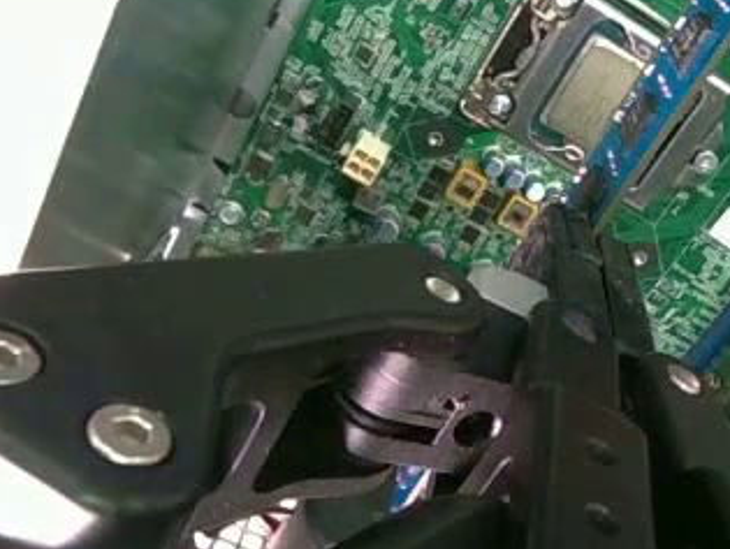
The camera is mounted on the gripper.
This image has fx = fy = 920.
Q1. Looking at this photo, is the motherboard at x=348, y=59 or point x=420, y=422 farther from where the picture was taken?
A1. motherboard at x=348, y=59

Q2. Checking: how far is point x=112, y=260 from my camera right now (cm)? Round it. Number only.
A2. 23

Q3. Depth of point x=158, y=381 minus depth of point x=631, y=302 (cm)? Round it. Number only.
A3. -6

